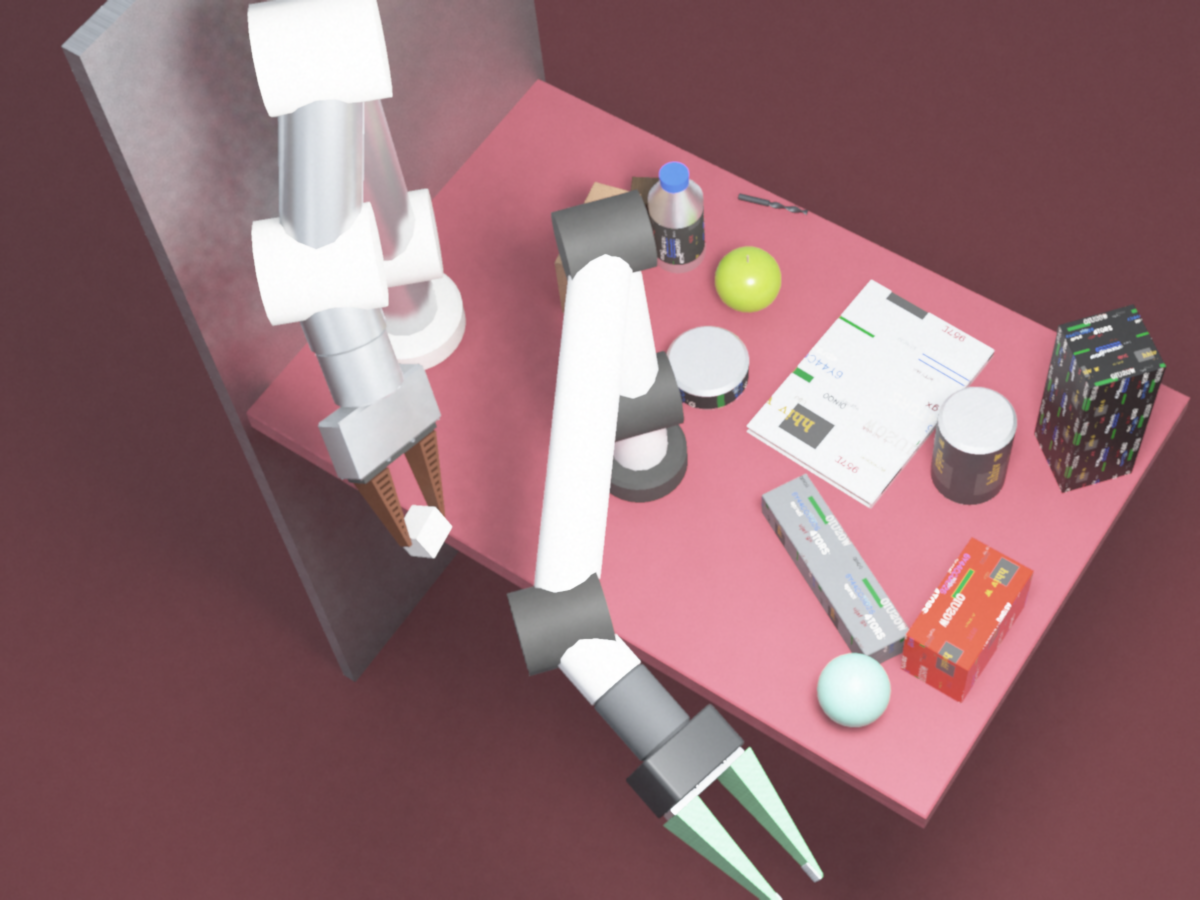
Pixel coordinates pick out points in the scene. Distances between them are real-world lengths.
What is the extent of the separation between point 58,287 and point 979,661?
68.36 inches

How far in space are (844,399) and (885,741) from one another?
0.366 m

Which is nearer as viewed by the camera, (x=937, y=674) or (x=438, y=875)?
(x=937, y=674)

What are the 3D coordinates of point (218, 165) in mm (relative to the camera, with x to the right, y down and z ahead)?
(-349, -261, 1815)

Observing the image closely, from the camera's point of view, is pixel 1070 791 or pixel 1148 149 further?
pixel 1148 149

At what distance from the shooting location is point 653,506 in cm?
197.7

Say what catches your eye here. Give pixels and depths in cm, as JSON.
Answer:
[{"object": "ball", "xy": [853, 690], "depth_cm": 179.3}, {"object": "bottle", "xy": [677, 219], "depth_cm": 203.7}]

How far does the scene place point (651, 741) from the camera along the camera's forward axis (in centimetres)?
165.7

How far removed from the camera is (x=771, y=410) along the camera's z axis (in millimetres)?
2010

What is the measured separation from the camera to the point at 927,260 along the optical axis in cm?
292.7

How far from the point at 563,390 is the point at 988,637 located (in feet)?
1.472

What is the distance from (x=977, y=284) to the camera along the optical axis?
2.899 m

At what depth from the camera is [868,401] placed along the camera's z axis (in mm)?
2007

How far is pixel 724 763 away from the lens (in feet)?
5.503

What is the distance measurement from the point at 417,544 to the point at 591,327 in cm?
25.8

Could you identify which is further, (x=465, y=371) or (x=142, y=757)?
(x=142, y=757)

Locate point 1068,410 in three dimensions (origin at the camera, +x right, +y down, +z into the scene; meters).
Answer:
(0.440, -0.037, 1.859)

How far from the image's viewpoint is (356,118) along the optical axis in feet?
5.322
